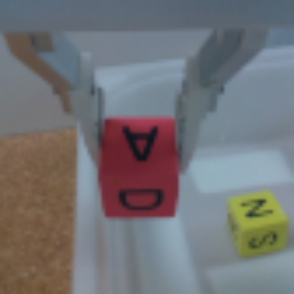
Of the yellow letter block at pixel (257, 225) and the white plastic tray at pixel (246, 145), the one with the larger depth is the white plastic tray.
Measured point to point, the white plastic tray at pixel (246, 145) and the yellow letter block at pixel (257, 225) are fourteen centimetres apart.
